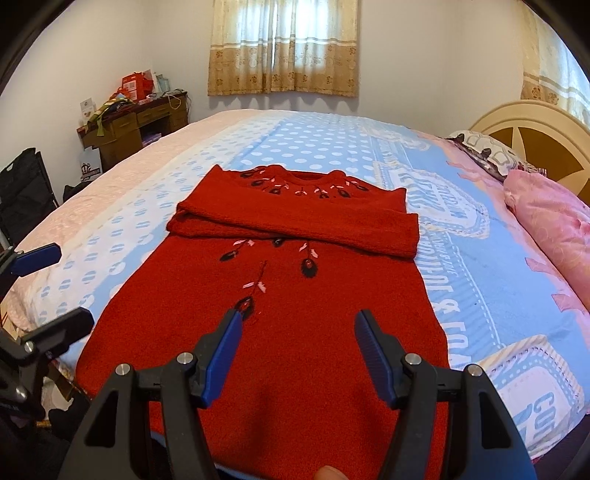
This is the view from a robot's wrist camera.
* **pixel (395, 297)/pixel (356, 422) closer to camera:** pixel (356, 422)
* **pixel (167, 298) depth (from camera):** 0.21 metres
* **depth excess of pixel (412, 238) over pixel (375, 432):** 0.16 metres
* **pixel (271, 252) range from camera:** 0.28 metres
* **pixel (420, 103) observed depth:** 1.58 metres
